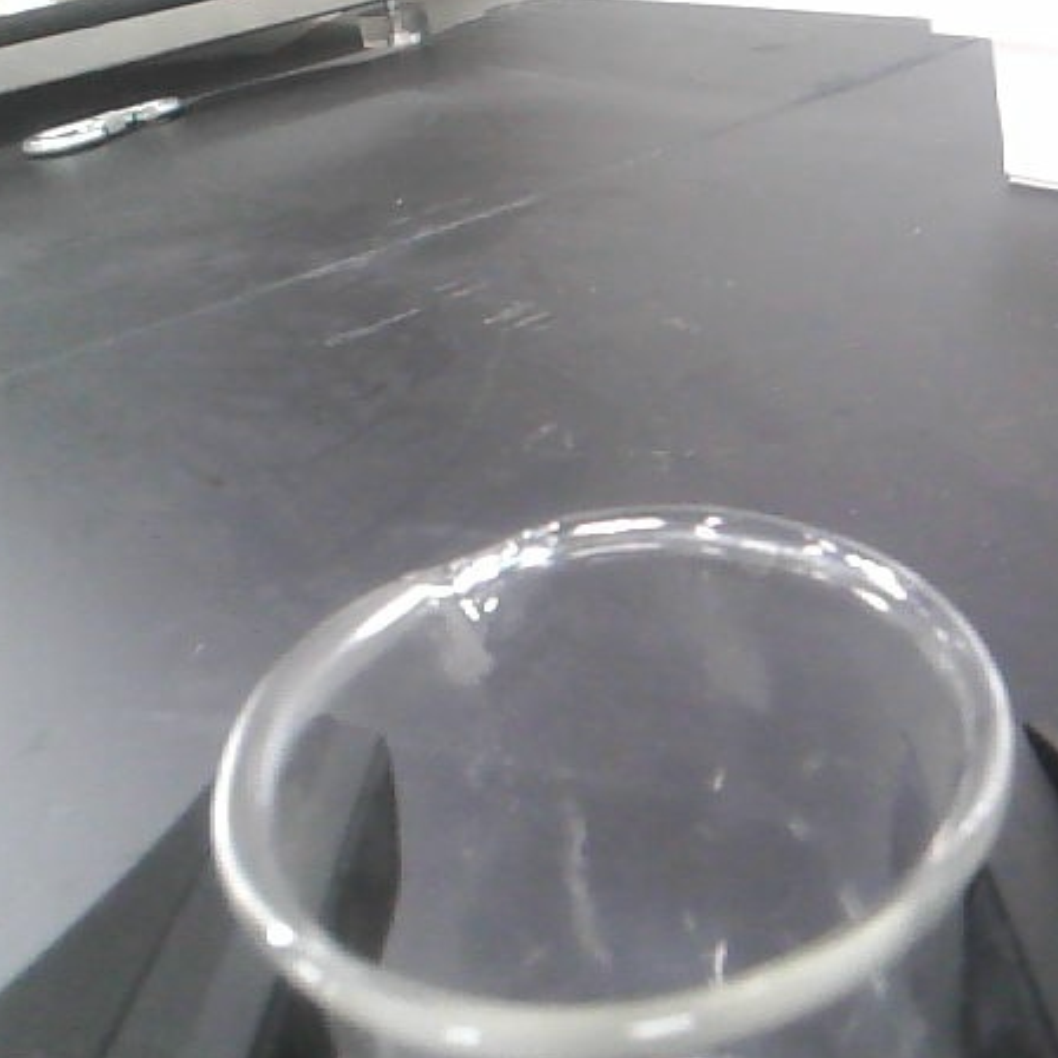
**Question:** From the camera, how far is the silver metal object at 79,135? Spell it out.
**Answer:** sixty-six centimetres

